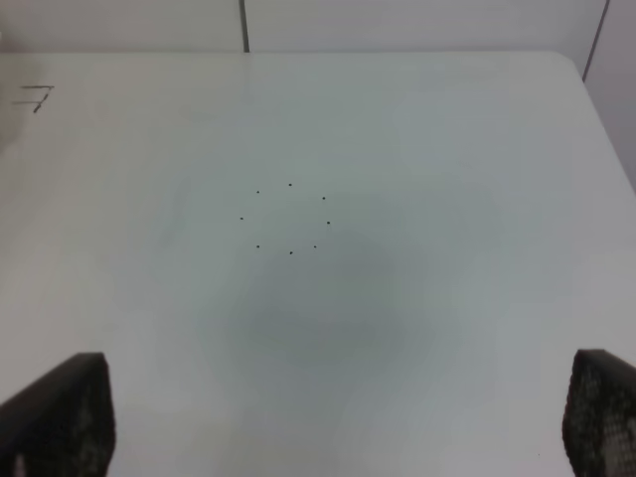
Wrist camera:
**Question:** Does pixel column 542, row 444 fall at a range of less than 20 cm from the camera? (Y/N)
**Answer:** N

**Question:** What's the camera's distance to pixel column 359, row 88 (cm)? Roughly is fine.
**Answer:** ~66 cm

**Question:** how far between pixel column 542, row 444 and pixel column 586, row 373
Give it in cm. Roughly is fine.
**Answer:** ~31 cm

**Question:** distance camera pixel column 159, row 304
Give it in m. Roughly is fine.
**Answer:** ~0.46 m

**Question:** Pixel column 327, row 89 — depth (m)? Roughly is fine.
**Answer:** ~0.66 m

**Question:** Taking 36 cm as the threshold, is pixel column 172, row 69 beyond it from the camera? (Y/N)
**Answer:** Y

